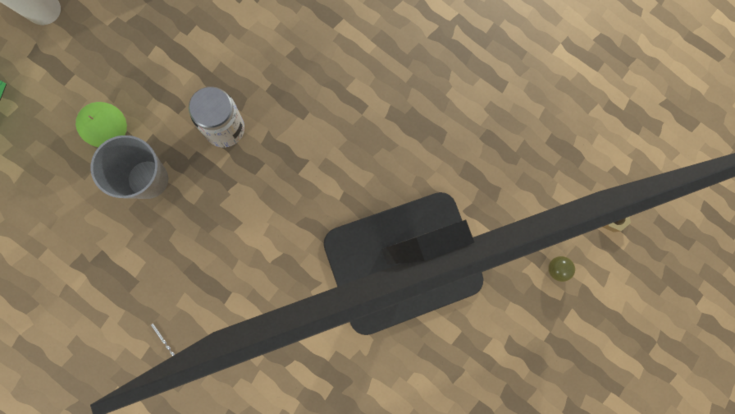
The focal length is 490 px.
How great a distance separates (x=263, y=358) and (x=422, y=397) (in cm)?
24.6

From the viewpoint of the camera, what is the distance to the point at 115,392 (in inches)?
11.99

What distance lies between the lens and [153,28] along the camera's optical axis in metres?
0.780

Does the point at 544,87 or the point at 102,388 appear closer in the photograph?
the point at 102,388

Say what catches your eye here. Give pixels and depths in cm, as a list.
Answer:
- monitor (369, 255): 75.8 cm
- cup (128, 168): 73.5 cm
- jar (216, 117): 66.7 cm
- ball (561, 269): 75.8 cm

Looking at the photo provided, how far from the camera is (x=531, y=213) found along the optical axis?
804 mm

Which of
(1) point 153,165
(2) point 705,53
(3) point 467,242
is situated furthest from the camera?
(2) point 705,53

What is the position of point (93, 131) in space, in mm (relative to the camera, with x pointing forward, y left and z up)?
(695, 385, 106)

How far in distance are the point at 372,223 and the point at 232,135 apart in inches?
9.70

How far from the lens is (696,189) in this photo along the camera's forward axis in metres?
0.339

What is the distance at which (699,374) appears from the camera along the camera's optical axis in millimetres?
798

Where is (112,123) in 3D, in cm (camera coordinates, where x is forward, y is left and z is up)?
(70.3, 36.3, 11.9)

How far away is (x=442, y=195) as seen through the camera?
0.782 m

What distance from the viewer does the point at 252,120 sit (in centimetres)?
77.7

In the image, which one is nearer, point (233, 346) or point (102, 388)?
point (233, 346)

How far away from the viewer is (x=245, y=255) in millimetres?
750

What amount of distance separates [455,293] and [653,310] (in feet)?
1.092

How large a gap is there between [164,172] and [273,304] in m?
0.251
